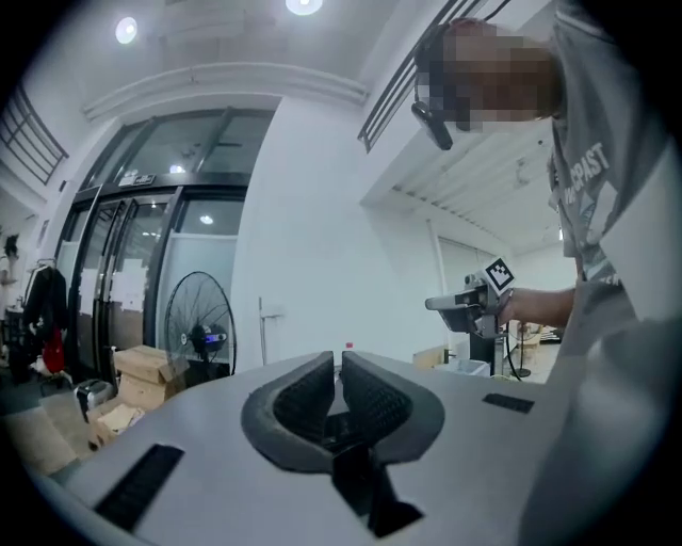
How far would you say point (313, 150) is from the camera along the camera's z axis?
162.8cm

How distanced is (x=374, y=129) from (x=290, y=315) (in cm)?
239.8

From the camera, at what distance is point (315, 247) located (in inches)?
54.52

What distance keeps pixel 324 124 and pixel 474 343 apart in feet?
12.43

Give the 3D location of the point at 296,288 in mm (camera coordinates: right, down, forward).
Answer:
(-322, 115, 1259)

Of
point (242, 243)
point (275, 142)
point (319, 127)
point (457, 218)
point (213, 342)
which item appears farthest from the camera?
point (457, 218)

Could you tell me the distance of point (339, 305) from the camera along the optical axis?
1351 millimetres

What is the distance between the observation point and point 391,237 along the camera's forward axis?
5.631 ft

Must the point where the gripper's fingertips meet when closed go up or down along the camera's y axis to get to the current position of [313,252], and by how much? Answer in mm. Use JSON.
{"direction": "up", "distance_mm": 242}

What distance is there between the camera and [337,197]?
62.16 inches

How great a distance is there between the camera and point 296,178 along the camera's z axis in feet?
4.82

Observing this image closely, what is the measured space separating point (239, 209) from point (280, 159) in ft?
2.36

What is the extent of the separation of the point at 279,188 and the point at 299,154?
1.892 feet

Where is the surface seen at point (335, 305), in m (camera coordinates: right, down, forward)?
(-0.017, 0.265, 1.337)

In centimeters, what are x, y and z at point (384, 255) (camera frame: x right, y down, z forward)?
(48.7, -19.4, 162.6)

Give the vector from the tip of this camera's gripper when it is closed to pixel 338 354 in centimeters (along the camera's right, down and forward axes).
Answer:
(0.2, 61.6, 114.7)

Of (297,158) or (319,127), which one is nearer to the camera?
(297,158)

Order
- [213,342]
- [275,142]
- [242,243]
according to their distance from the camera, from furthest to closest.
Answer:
[275,142] > [242,243] > [213,342]

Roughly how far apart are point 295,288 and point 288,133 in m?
1.90

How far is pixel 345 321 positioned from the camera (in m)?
1.34

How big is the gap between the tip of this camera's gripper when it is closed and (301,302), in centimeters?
118.9

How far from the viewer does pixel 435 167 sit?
4.586 ft

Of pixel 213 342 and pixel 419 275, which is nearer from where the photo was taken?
pixel 213 342

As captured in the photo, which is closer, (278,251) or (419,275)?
(278,251)

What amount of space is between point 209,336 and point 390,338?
1.46 m

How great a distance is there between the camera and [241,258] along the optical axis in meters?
1.15

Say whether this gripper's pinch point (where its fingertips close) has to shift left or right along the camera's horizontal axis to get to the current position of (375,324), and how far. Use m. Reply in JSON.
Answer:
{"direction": "right", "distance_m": 0.347}
